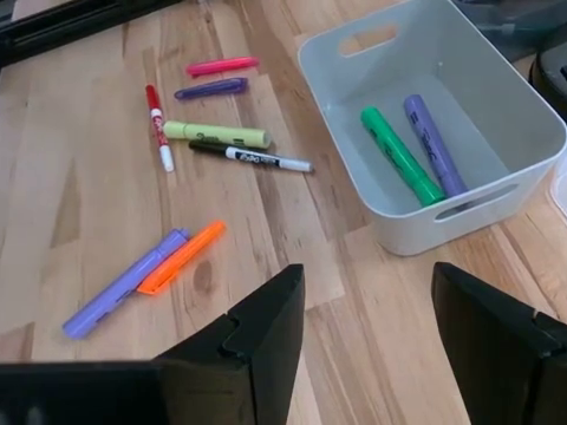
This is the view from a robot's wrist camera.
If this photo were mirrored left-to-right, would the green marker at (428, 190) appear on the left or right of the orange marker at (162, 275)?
left
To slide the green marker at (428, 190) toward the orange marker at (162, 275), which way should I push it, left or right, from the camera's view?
left
